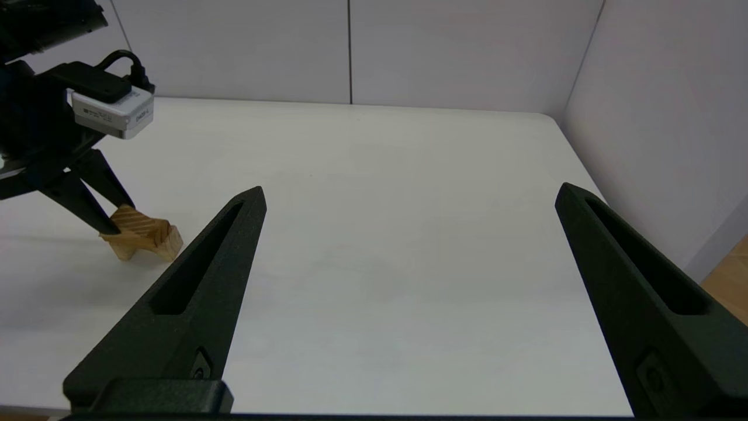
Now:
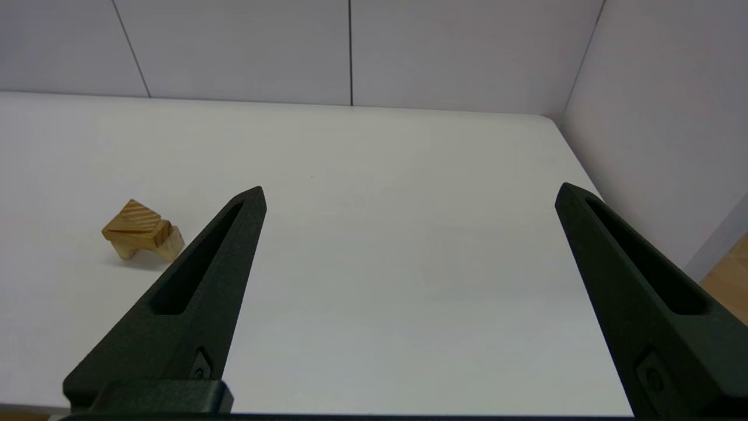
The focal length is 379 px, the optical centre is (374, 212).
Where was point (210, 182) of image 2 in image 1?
[208, 182]
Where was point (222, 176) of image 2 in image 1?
[221, 176]
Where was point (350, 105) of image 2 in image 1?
[350, 103]
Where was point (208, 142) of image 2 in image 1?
[207, 142]
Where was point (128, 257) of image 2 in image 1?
[127, 258]
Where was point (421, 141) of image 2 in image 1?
[421, 139]
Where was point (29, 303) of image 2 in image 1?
[27, 304]
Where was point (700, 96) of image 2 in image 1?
[702, 95]
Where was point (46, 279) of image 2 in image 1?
[44, 279]
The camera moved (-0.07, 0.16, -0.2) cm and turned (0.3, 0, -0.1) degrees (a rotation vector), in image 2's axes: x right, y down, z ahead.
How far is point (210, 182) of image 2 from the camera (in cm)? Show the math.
Same point in image 1: (208, 182)
Lens distortion: small
With the camera's turn undone = (208, 182) rotated by (-0.3, 0, 0.1) degrees = (208, 184)
Parallax in x = 208 − 210 = -2 px, too small to triangulate
Estimated depth ≈ 51.1 cm
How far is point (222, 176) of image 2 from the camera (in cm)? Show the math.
Same point in image 1: (221, 176)
Lens distortion: small
With the camera's turn undone = (221, 176) rotated by (-0.3, 0, 0.1) degrees = (221, 178)
Parallax in y = 178 − 176 = 2 px, too small to triangulate
Estimated depth ≈ 52.1 cm
